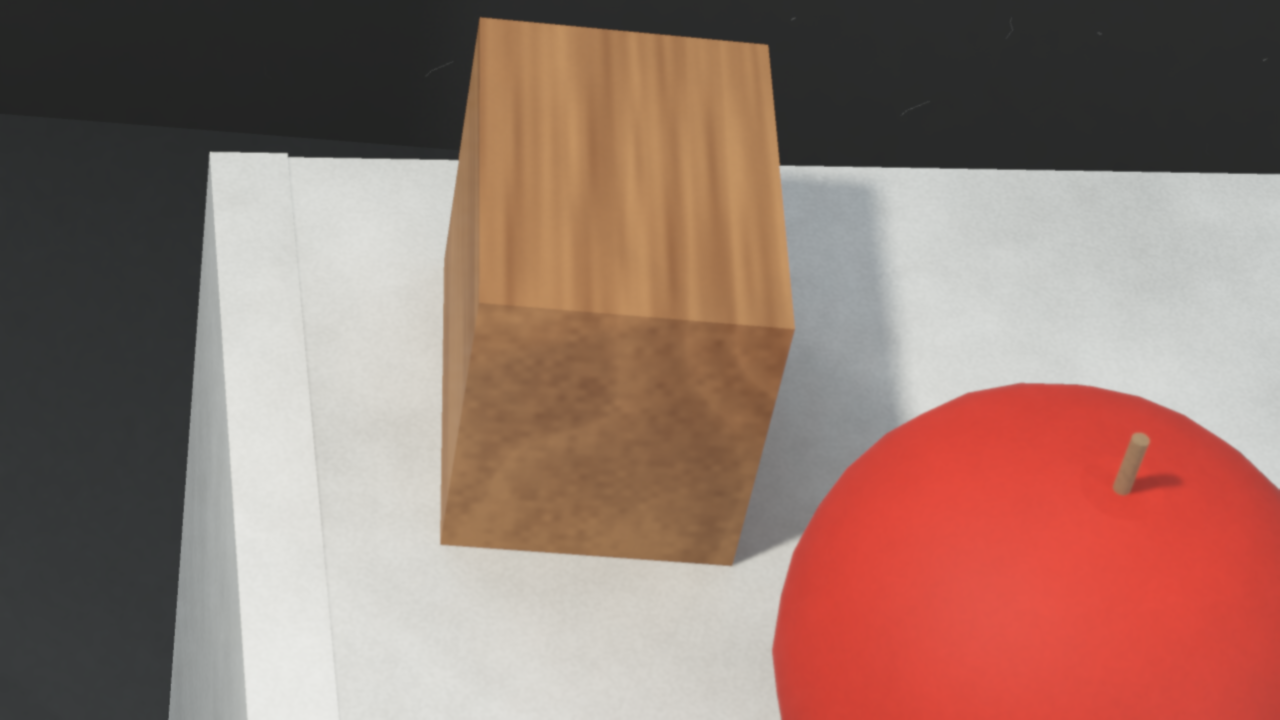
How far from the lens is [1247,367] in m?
0.573

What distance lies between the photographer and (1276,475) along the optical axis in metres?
0.555

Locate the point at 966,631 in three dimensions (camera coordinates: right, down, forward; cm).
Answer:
(4.5, 3.7, 42.9)

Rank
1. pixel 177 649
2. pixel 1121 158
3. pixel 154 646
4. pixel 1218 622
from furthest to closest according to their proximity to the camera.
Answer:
pixel 1121 158
pixel 154 646
pixel 177 649
pixel 1218 622

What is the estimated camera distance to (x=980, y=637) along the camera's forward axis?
42.9 centimetres

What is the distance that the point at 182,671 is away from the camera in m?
0.642

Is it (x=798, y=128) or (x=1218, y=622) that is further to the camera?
(x=798, y=128)

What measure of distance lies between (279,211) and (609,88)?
0.259 ft

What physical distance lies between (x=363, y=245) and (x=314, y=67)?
33.6cm

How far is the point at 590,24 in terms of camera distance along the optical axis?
88.2 cm

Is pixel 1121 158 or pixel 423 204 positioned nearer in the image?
pixel 423 204

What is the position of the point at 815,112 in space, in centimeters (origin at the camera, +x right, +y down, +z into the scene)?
(5.1, -7.2, 91.0)

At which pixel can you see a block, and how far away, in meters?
(612, 294), 0.480 meters

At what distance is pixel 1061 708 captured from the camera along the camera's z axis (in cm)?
42.5

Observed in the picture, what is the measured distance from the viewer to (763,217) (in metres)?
0.497

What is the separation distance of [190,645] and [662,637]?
0.144m

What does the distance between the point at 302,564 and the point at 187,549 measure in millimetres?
127

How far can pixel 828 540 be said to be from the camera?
0.452 metres
